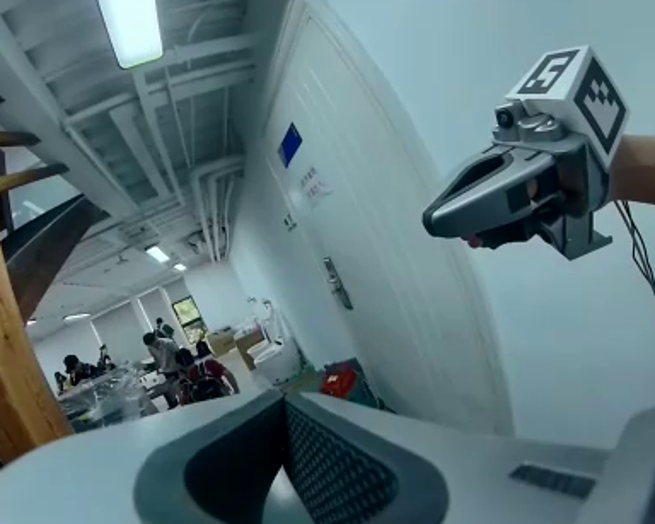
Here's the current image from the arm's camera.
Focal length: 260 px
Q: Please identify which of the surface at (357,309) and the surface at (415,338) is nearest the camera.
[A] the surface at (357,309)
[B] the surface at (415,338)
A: B
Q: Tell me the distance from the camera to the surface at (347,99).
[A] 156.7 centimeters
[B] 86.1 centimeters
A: B
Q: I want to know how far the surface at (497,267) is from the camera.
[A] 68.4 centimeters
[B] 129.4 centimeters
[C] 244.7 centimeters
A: A
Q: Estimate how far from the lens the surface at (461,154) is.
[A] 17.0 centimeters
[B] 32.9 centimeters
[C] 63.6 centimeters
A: C
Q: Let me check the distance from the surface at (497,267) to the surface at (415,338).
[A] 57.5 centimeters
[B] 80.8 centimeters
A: A
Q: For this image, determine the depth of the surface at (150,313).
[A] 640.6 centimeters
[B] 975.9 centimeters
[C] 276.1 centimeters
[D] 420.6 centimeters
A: D
